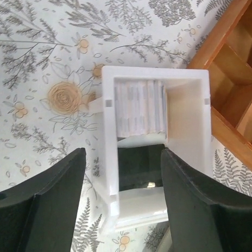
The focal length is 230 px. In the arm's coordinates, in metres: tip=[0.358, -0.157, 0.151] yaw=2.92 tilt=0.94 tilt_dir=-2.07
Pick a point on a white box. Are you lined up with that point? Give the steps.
White box: pixel (189, 127)
Where the gripper would land if it went straight down: (83, 140)
Offset right in the image ≈ 0.115 m
Offset up in the image ≈ 0.017 m
Image right, in the arm's axes = (cos(yaw), sin(yaw)) = (cos(2.92), sin(2.92)) = (-0.976, 0.220)
Image up, in the arm's axes = (-sin(yaw), cos(yaw)) = (-0.220, -0.976)
Move = offset right × image right + offset up × image up = 0.115 × (-0.976, 0.220) + 0.017 × (-0.220, -0.976) = (-0.116, 0.009) m
Goal = tip + move = (0.358, -0.157) + (-0.116, 0.009) = (0.242, -0.148) m
Distance to move = √((-0.116)² + 0.009²) = 0.116 m
Lined up (within 0.02 m)? 0.116 ≥ 0.02, so no
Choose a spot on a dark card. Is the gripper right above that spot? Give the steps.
Dark card: pixel (140, 170)
Where the gripper would land if it went straight down: (83, 140)
Offset right in the image ≈ 0.074 m
Offset up in the image ≈ -0.040 m
Image right, in the arm's axes = (cos(yaw), sin(yaw)) = (cos(2.92), sin(2.92)) = (-0.976, 0.220)
Image up, in the arm's axes = (-sin(yaw), cos(yaw)) = (-0.220, -0.976)
Move = offset right × image right + offset up × image up = 0.074 × (-0.976, 0.220) + (-0.040) × (-0.220, -0.976) = (-0.063, 0.055) m
Goal = tip + move = (0.358, -0.157) + (-0.063, 0.055) = (0.295, -0.102) m
Distance to move = √((-0.063)² + 0.055²) = 0.084 m
Lined up (within 0.02 m)? 0.084 ≥ 0.02, so no
